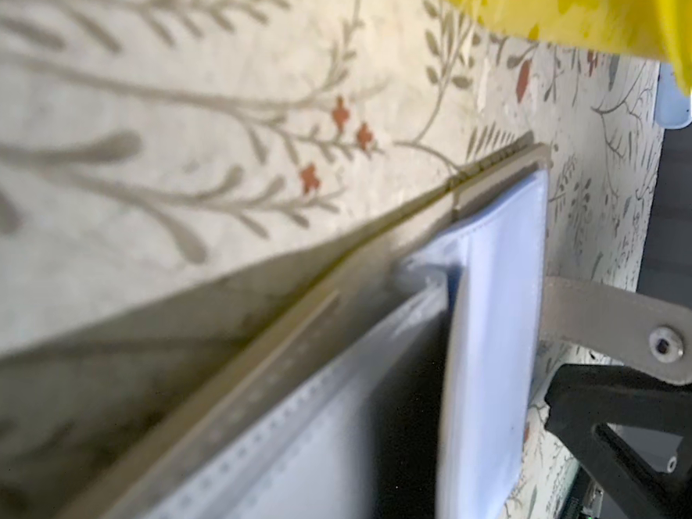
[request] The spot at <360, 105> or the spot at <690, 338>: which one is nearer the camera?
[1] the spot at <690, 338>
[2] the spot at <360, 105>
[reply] 2
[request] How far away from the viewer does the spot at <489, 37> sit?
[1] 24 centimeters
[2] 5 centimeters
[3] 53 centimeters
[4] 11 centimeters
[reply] 4
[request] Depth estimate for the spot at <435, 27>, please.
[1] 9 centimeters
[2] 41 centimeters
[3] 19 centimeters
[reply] 1
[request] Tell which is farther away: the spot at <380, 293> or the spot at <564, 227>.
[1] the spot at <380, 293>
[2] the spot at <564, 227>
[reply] 2
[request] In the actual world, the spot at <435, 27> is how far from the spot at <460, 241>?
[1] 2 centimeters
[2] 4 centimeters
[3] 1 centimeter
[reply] 2
